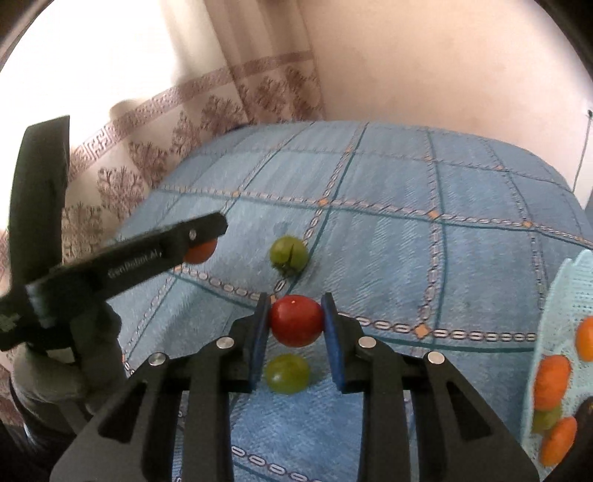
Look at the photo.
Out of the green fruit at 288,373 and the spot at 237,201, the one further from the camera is the spot at 237,201.
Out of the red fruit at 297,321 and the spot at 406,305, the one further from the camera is the spot at 406,305.
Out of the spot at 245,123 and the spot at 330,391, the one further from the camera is the spot at 245,123.
